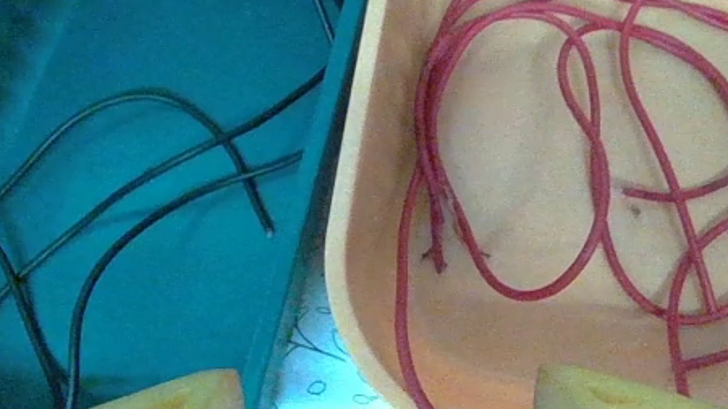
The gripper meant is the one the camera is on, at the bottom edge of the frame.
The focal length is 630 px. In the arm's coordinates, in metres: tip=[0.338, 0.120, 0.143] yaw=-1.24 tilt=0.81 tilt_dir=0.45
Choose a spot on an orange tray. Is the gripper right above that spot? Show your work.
Orange tray: pixel (369, 241)
Spot straight below the gripper: (417, 400)
Gap right in the picture ≈ -0.014 m
Gap up in the picture ≈ 0.044 m
Picture right, in the arm's axes = (cos(yaw), sin(yaw)) = (cos(-1.24), sin(-1.24)) = (0.325, -0.946)
Picture up, in the arm's axes = (-sin(yaw), cos(yaw)) = (0.946, 0.325)
Move = gap right * picture right + gap up * picture up = -0.014 * (0.325, -0.946) + 0.044 * (0.946, 0.325) = (0.037, 0.028) m
Target = tip + move = (0.338, 0.120) + (0.037, 0.028) = (0.375, 0.148) m
Length of the move = sqrt(0.037^2 + 0.028^2) = 0.046 m
Lined up (within 0.02 m)? 0.046 >= 0.02, so no
